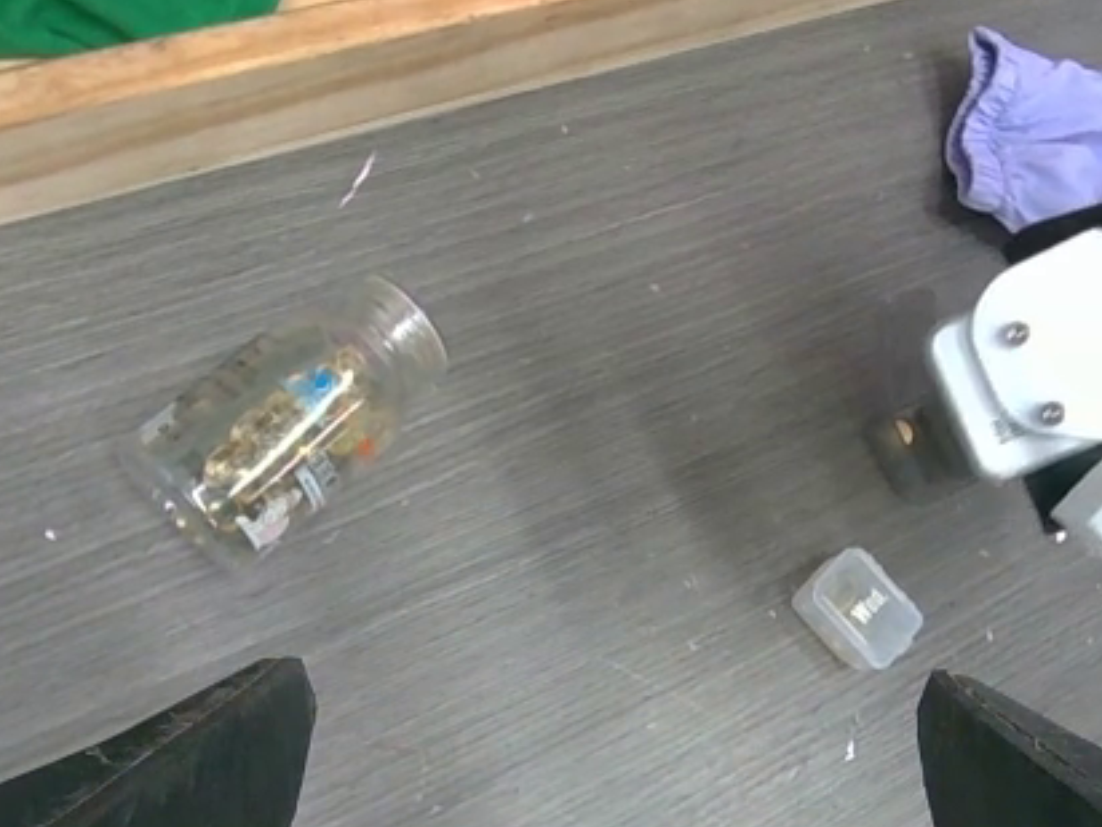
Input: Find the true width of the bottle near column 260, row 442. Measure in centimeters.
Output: 4.7cm
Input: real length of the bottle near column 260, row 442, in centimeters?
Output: 9.7cm
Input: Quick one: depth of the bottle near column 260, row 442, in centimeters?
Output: 29.3cm
